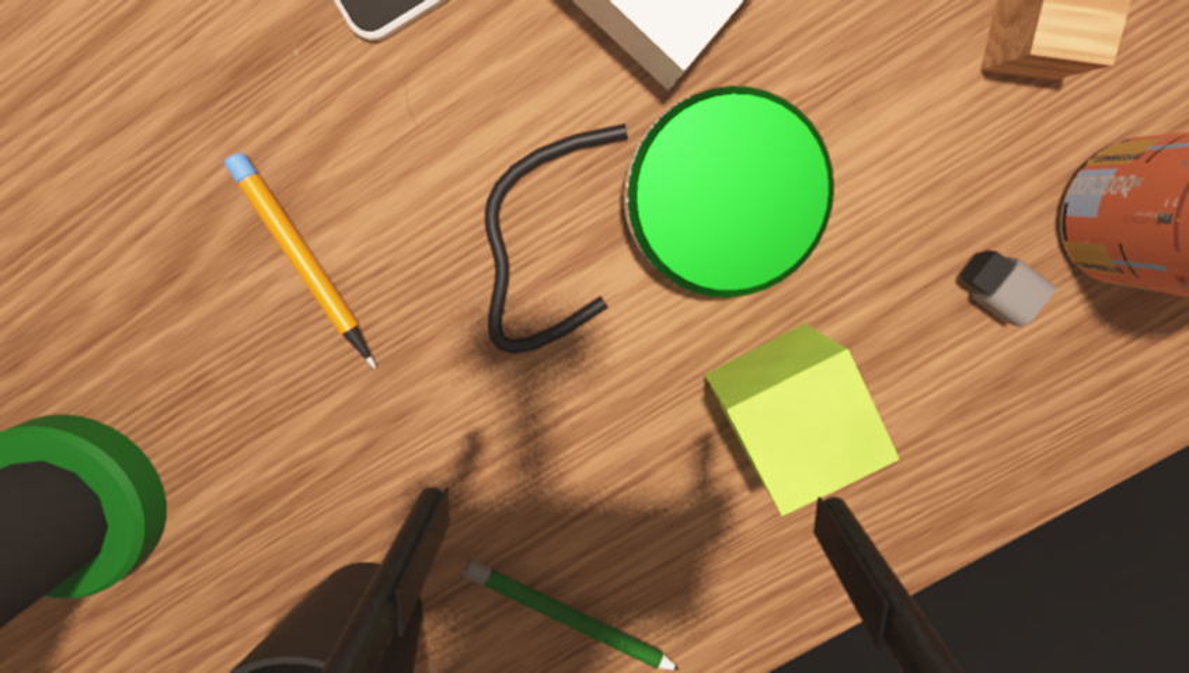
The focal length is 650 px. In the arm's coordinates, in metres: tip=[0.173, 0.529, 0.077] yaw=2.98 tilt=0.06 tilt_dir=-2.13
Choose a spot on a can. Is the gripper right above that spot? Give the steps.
Can: pixel (729, 191)
Going straight down, the gripper lands at: (611, 358)
Offset right in the picture ≈ 0.045 m
Offset up in the picture ≈ 0.079 m
Picture right, in the arm's axes = (cos(yaw), sin(yaw)) = (cos(2.98), sin(2.98)) = (-0.987, 0.161)
Picture up, in the arm's axes = (-sin(yaw), cos(yaw)) = (-0.161, -0.987)
Move = offset right × picture right + offset up × picture up = 0.045 × (-0.987, 0.161) + 0.079 × (-0.161, -0.987) = (-0.057, -0.071) m
Goal = tip + move = (0.173, 0.529) + (-0.057, -0.071) = (0.116, 0.458) m
Distance to move = √((-0.057)² + (-0.071)²) = 0.091 m
Lined up (within 0.02 m)? 0.091 ≥ 0.02, so no
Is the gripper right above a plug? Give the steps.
Plug: pixel (1007, 286)
Going straight down, the gripper lands at: (611, 358)
Offset right in the picture ≈ 0.175 m
Offset up in the picture ≈ 0.041 m
Picture right, in the arm's axes = (cos(yaw), sin(yaw)) = (cos(2.98), sin(2.98)) = (-0.987, 0.161)
Picture up, in the arm's axes = (-sin(yaw), cos(yaw)) = (-0.161, -0.987)
Move = offset right × picture right + offset up × picture up = 0.175 × (-0.987, 0.161) + 0.041 × (-0.161, -0.987) = (-0.179, -0.012) m
Goal = tip + move = (0.173, 0.529) + (-0.179, -0.012) = (-0.006, 0.517) m
Distance to move = √((-0.179)² + (-0.012)²) = 0.179 m
Lined up (within 0.02 m)? 0.179 ≥ 0.02, so no
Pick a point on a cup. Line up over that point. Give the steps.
Cup: pixel (324, 628)
Going straight down, the gripper lands at: (611, 358)
Offset right in the picture ≈ -0.119 m
Offset up in the picture ≈ -0.102 m
Picture right, in the arm's axes = (cos(yaw), sin(yaw)) = (cos(2.98), sin(2.98)) = (-0.987, 0.161)
Picture up, in the arm's axes = (-sin(yaw), cos(yaw)) = (-0.161, -0.987)
Move = offset right × picture right + offset up × picture up = -0.119 × (-0.987, 0.161) + (-0.102) × (-0.161, -0.987) = (0.134, 0.082) m
Goal = tip + move = (0.173, 0.529) + (0.134, 0.082) = (0.307, 0.611) m
Distance to move = √(0.134² + 0.082²) = 0.157 m
Lined up before moving (within 0.02 m)? 0.157 ≥ 0.02, so no
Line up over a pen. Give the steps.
Pen: pixel (567, 616)
Going straight down, the gripper lands at: (611, 358)
Offset right in the picture ≈ -0.020 m
Offset up in the picture ≈ -0.135 m
Picture right, in the arm's axes = (cos(yaw), sin(yaw)) = (cos(2.98), sin(2.98)) = (-0.987, 0.161)
Picture up, in the arm's axes = (-sin(yaw), cos(yaw)) = (-0.161, -0.987)
Move = offset right × picture right + offset up × picture up = -0.020 × (-0.987, 0.161) + (-0.135) × (-0.161, -0.987) = (0.041, 0.130) m
Goal = tip + move = (0.173, 0.529) + (0.041, 0.130) = (0.214, 0.659) m
Distance to move = √(0.041² + 0.130²) = 0.136 m
Lined up before moving (within 0.02 m)? 0.136 ≥ 0.02, so no
